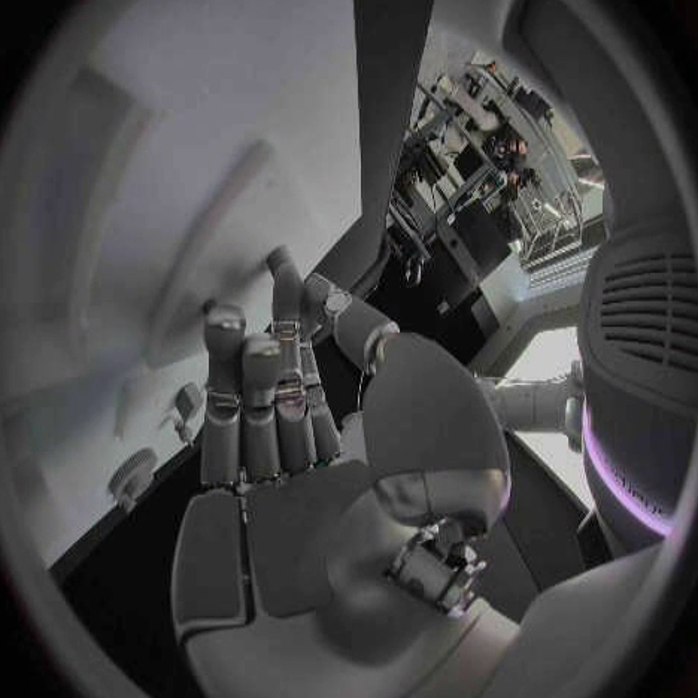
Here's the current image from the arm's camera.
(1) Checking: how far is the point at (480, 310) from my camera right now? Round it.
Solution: Approximately 344 cm
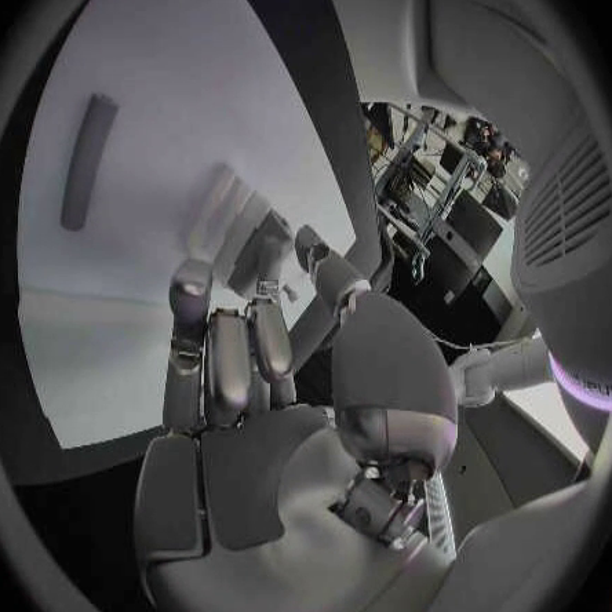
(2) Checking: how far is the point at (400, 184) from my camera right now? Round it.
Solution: Approximately 104 cm
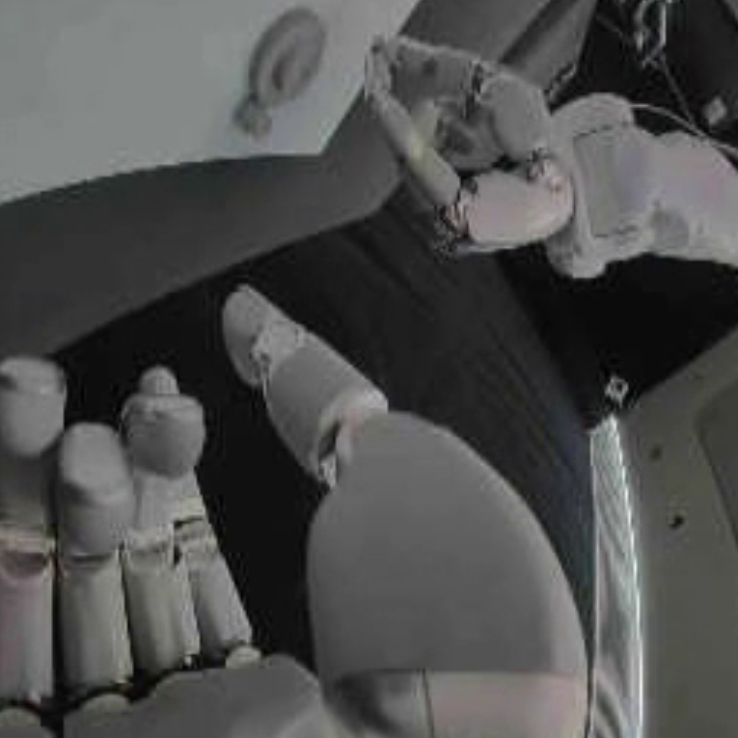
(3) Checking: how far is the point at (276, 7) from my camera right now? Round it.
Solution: Approximately 20 cm
